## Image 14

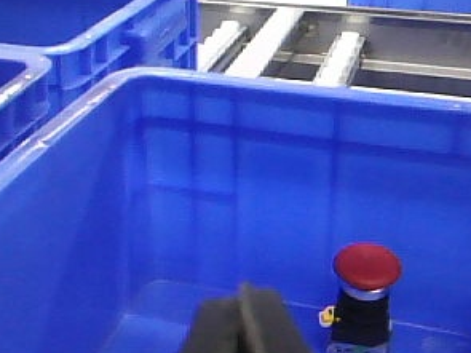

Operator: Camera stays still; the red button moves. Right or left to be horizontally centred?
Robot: Left.
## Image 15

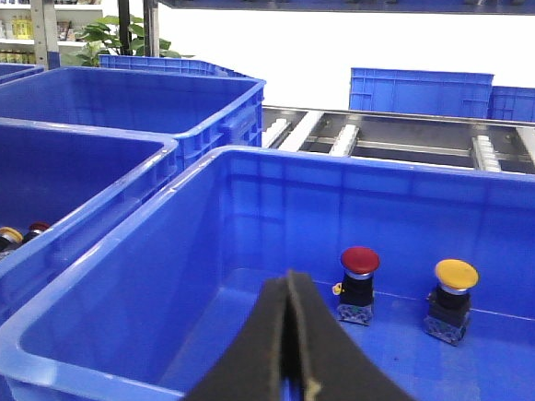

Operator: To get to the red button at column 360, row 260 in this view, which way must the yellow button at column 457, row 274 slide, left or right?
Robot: Left.
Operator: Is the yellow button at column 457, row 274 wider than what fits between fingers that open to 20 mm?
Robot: Yes.
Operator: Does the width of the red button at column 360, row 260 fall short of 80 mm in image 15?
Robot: Yes.
